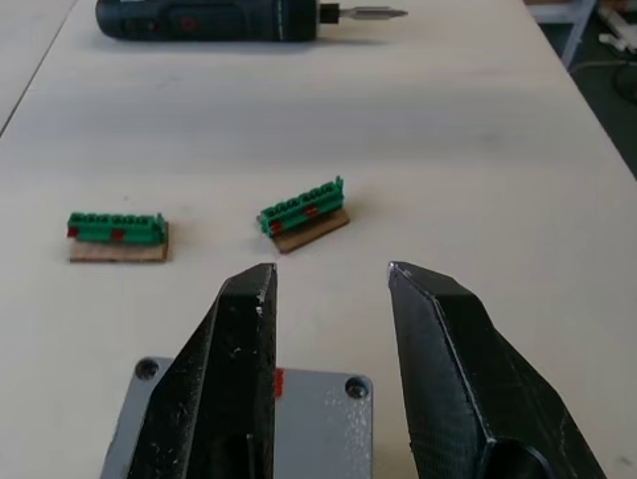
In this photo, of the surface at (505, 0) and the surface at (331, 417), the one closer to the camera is the surface at (331, 417).
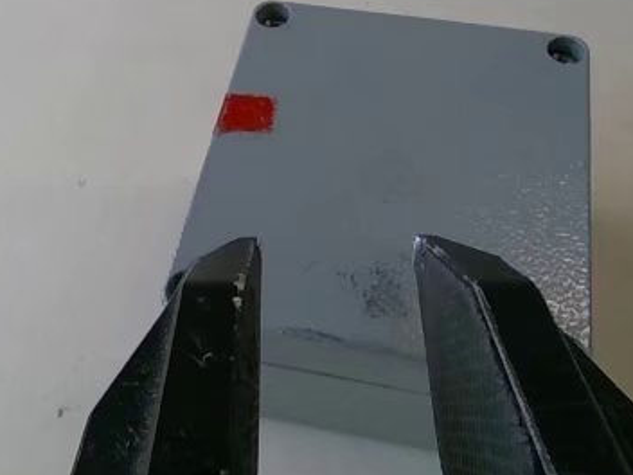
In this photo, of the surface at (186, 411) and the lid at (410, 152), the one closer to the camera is the surface at (186, 411).
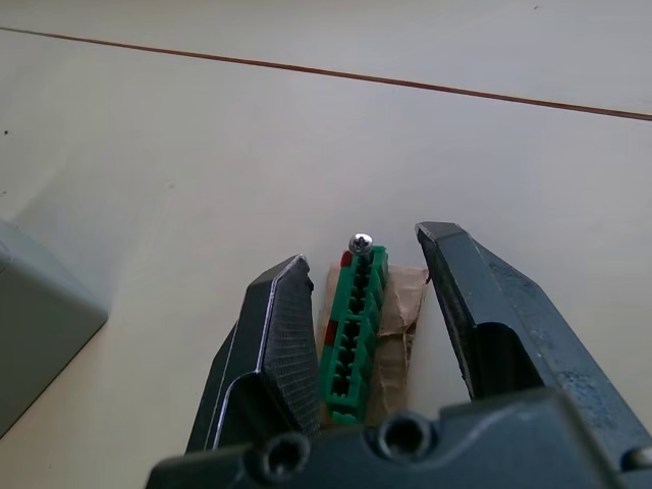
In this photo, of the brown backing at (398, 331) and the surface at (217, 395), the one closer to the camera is the surface at (217, 395).
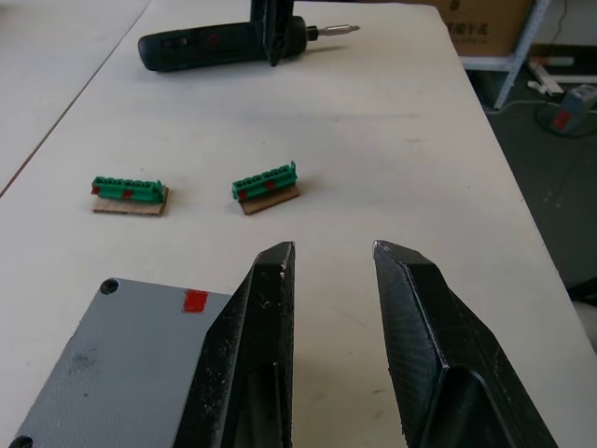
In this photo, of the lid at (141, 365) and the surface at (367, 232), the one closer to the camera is the lid at (141, 365).
